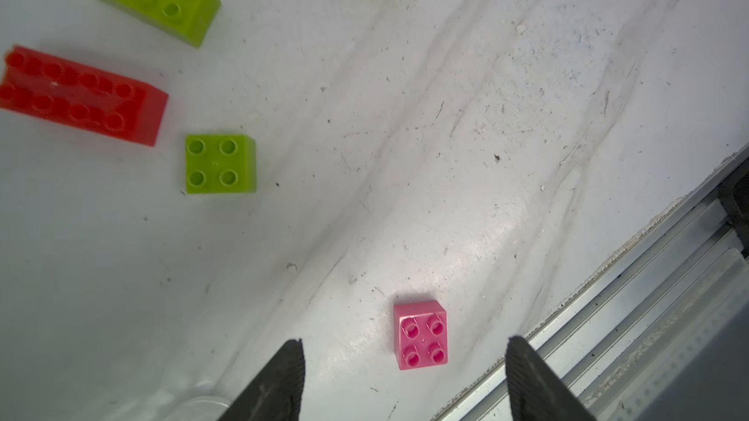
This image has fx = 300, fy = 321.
How wide does the pink brick near [420, 329] measure, in millimeters? 34 millimetres
What's the camera's distance to the pink brick near [420, 329], in millimeters? 192 millimetres
